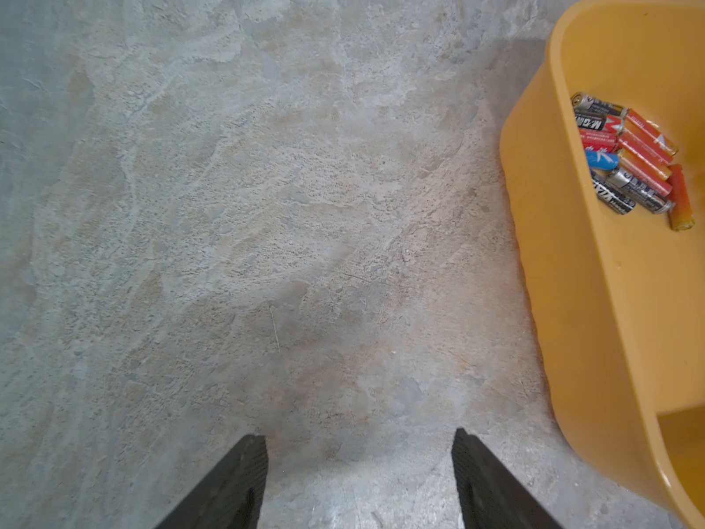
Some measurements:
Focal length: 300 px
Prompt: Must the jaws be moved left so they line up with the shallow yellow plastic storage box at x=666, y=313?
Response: no

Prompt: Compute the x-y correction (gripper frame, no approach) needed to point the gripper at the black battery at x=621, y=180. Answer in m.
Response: It's 0.172 meters to the right and 0.051 meters up in the gripper's frame.

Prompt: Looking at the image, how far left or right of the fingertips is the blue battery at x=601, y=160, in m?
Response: 0.158 meters to the right, approximately.

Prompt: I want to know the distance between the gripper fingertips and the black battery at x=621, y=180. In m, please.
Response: Looks like 0.228 meters.

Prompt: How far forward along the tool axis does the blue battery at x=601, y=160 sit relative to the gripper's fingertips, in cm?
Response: 14.5 centimeters or so.

